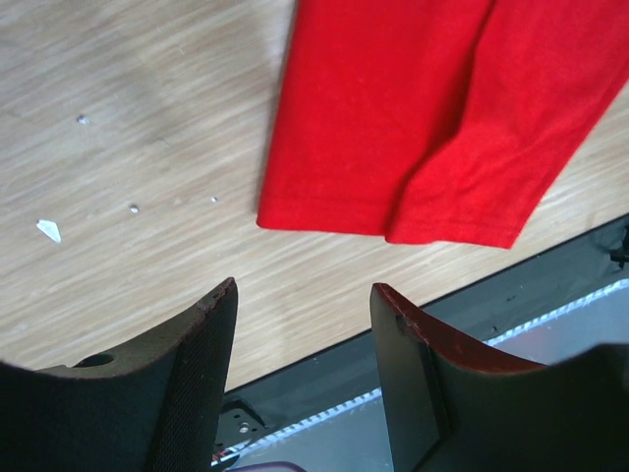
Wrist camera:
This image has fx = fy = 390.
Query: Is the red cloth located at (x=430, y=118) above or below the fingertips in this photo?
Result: above
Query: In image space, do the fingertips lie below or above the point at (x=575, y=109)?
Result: below
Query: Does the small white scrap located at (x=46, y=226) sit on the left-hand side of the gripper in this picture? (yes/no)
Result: yes
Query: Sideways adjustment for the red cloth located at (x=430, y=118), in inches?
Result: right 2.9 in
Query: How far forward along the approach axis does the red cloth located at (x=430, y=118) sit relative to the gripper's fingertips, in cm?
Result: 12.1 cm
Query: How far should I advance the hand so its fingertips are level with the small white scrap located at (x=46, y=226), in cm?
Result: 6.1 cm
